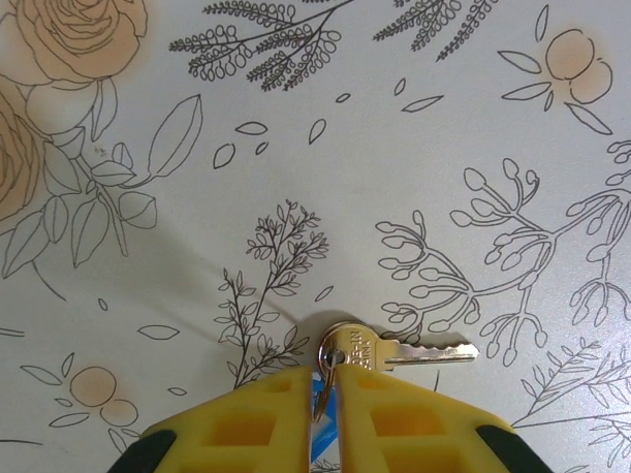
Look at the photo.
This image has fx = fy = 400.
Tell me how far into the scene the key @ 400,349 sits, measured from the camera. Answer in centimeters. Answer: 10.3 cm.
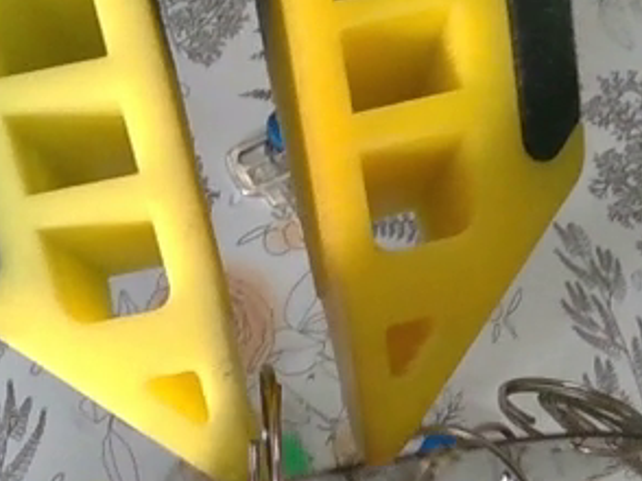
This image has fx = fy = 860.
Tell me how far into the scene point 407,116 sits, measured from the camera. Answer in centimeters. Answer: 8.2 cm.
